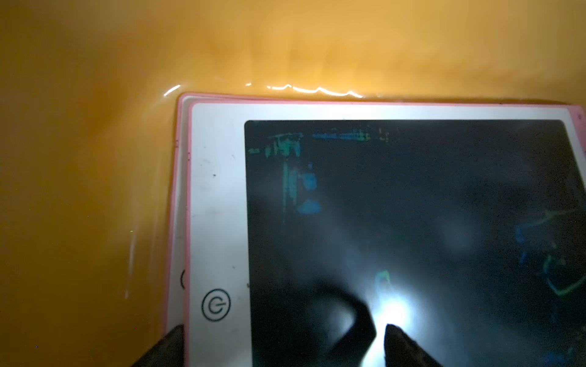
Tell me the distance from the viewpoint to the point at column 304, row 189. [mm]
108 mm

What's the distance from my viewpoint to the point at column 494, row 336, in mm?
118 mm

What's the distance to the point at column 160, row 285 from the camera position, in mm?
100 mm

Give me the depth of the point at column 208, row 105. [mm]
105 mm

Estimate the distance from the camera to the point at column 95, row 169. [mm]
89 mm

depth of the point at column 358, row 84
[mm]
121 mm

